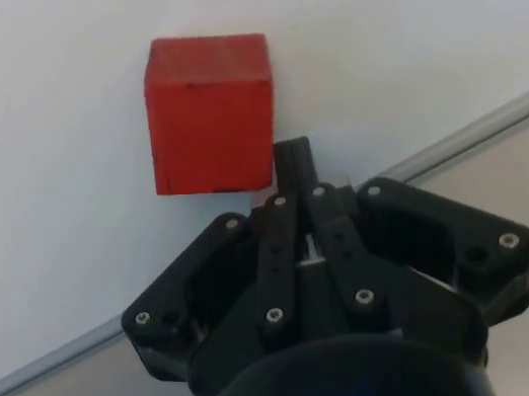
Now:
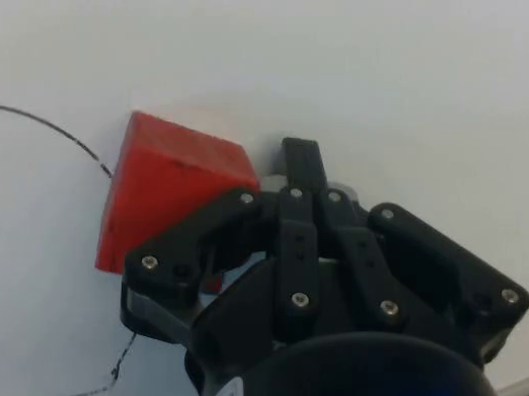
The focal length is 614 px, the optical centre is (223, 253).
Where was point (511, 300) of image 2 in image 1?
moved
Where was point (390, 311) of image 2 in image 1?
moved
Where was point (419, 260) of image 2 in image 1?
moved
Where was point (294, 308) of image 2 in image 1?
moved
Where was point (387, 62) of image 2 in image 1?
out of view
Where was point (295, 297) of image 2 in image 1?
moved
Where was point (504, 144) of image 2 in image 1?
out of view
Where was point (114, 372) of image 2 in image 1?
out of view
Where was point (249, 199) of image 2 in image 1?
moved
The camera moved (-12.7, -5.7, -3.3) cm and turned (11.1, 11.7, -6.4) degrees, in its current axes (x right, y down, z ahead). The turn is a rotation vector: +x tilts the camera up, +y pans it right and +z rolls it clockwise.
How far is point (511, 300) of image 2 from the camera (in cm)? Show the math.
Same point in image 1: it moved, so can't triangulate
Depth by eye ≈ 15.7 cm
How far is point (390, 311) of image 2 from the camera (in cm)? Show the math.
Same point in image 1: it moved, so can't triangulate
Depth by eye ≈ 13.5 cm
